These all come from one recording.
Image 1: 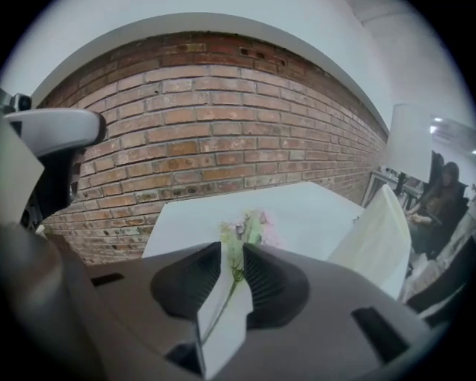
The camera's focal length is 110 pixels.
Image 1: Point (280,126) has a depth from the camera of 45 cm.
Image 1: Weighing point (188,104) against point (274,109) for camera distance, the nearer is point (188,104).
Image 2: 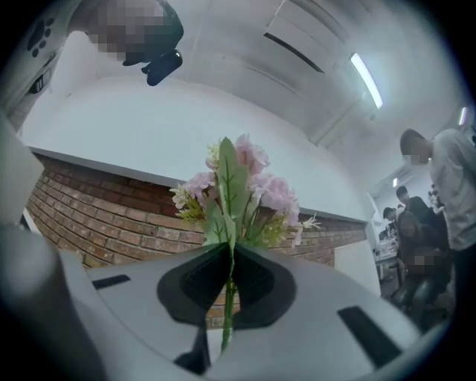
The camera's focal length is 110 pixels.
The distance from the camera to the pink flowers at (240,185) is 11 cm.
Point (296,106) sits 155 cm from the camera.
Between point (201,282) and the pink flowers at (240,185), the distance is 9 cm.
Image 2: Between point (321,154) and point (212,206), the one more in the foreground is point (212,206).
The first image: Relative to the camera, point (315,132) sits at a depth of 52 cm.
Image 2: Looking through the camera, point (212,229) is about 12 cm away.
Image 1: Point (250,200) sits 46 cm from the camera.
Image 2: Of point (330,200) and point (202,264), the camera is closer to point (202,264).
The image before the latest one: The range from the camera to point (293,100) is 42 cm.
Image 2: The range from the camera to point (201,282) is 6 cm.
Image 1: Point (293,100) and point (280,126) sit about 16 cm from each other.
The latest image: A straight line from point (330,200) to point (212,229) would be 131 cm long.
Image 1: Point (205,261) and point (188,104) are 46 cm apart.
